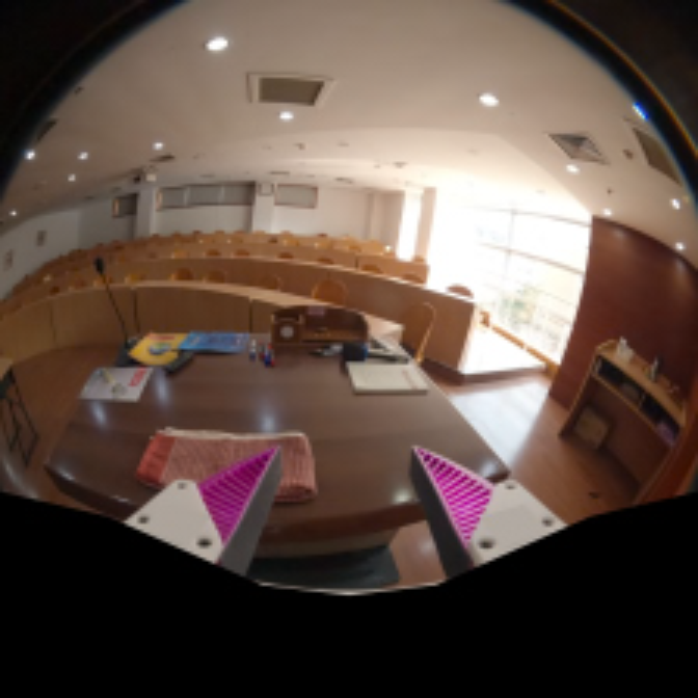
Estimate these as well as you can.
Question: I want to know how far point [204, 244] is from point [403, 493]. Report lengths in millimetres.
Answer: Estimated: 5498 millimetres.

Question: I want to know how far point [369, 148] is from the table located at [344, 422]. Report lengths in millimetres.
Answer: Estimated: 3311 millimetres.

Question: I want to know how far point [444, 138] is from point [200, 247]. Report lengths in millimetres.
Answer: Estimated: 4606 millimetres.

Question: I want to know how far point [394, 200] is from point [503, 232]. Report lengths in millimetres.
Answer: Estimated: 3437 millimetres.

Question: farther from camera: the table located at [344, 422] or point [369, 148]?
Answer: That's point [369, 148].

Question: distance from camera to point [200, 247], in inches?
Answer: 176.6 inches or so.

